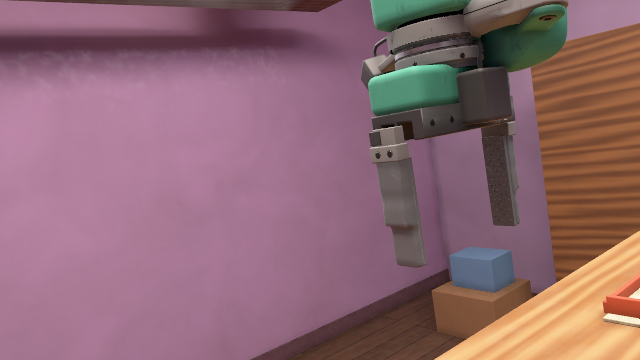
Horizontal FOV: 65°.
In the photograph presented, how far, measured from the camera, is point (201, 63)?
228.3 cm

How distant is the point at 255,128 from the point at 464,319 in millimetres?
1371

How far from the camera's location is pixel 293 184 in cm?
257.9

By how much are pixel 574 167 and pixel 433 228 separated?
1.28 meters

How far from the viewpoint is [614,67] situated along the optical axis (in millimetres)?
1890

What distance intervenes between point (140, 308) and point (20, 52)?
3.582 feet

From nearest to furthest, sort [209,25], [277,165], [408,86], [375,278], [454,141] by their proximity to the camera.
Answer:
[408,86] → [209,25] → [277,165] → [375,278] → [454,141]

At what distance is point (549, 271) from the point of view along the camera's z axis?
2.77m

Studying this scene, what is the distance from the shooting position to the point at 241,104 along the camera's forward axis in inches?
94.66

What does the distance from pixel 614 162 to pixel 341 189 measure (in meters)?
1.33

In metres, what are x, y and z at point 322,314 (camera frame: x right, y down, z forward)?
(0.013, 0.719, 2.670)

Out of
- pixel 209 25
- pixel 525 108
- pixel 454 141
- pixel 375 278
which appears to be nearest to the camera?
pixel 209 25

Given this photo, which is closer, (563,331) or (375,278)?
(563,331)

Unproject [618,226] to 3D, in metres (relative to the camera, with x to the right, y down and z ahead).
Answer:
(1.182, 0.184, 1.979)

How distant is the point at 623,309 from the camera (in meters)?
0.65

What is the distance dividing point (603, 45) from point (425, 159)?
143.2 cm

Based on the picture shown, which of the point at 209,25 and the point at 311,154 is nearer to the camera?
the point at 209,25

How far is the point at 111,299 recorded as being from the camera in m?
2.01

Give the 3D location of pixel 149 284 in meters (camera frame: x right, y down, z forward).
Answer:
(-0.719, 0.440, 2.106)

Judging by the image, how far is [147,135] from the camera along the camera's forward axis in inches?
83.45

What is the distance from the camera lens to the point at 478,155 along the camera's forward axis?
2993mm

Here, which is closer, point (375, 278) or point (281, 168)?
point (281, 168)

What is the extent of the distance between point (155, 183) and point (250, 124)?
1.804ft
